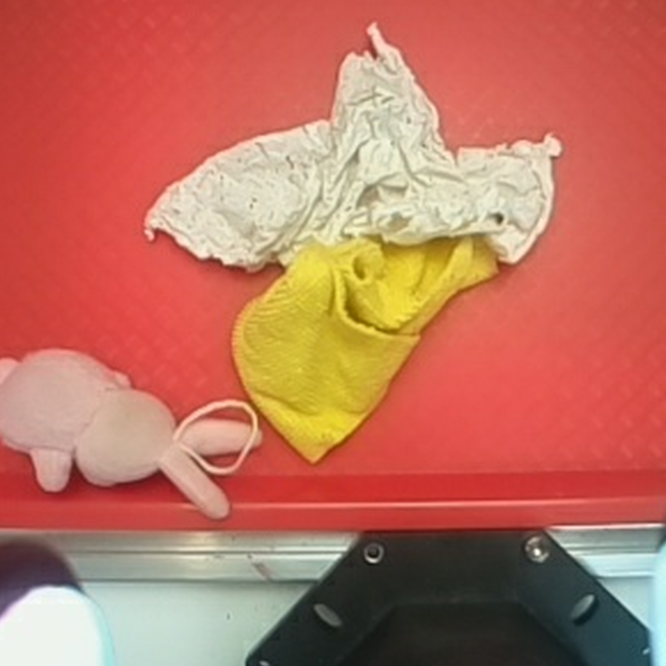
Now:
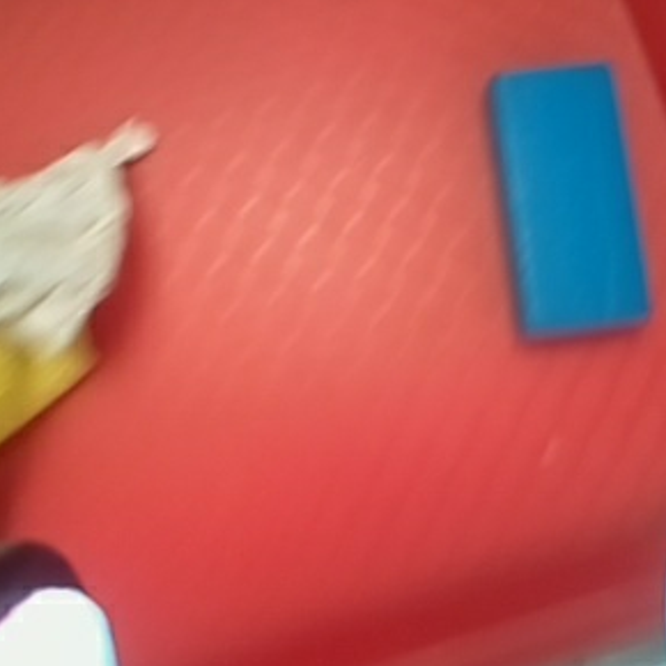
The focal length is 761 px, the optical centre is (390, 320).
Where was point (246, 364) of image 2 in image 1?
[587, 301]
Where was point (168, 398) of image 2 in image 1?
[536, 308]
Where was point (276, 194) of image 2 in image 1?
[630, 206]
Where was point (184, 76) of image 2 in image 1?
[592, 116]
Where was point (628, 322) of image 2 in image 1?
out of view
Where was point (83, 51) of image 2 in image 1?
[533, 79]
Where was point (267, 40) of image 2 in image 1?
[646, 110]
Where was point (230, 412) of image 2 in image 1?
[571, 327]
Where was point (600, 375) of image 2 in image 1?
out of view
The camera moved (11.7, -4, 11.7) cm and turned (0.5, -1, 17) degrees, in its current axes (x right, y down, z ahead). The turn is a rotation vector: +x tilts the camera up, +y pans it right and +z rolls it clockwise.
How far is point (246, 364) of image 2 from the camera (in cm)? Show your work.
Match in image 1: (587, 301)
Lens distortion: small
With the camera's turn undone = (587, 301) rotated by (-0.5, 1, -17) degrees = (588, 249)
Shift in x = 588 - 246 = 342 px
Pixels from centre = 588 - 390 = 198 px
Depth = (focal length × move right - pixels from centre × move ahead) / shift = (761 × 11.7 - 198 × 11.7) / 342 = (8903.7 - 2316.6) / 342 = 6587.1 / 342 = 19.3 cm
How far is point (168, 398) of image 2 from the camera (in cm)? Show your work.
Match in image 1: (536, 308)
Lens distortion: small
With the camera's turn undone = (536, 308) rotated by (-0.5, 1, -17) degrees = (541, 270)
Shift in x = 541 - 168 = 373 px
Pixels from centre = 541 - 390 = 151 px
Depth = (focal length × move right - pixels from centre × move ahead) / shift = (761 × 11.7 - 151 × 11.7) / 373 = (8903.7 - 1766.7) / 373 = 7137 / 373 = 19.1 cm
